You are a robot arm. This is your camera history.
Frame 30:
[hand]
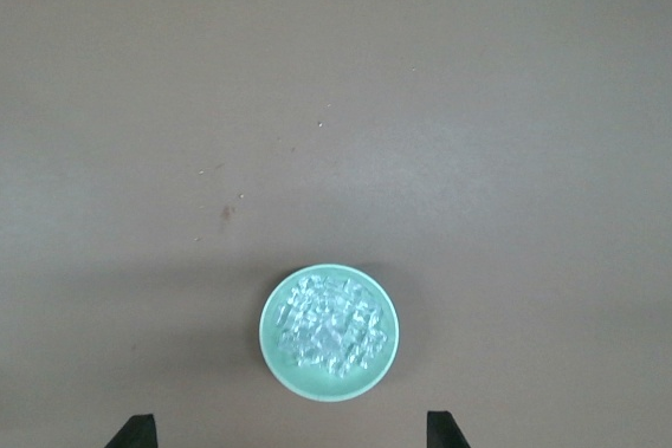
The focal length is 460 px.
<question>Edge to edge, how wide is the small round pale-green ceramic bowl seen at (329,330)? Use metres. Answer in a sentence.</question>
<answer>My estimate is 0.136 m.</answer>
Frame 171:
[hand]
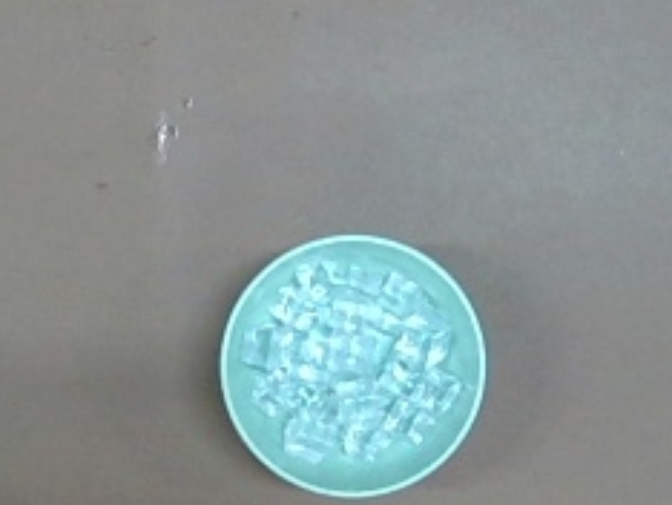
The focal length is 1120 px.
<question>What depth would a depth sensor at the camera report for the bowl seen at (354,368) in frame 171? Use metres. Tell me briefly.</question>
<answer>Maybe 0.595 m.</answer>
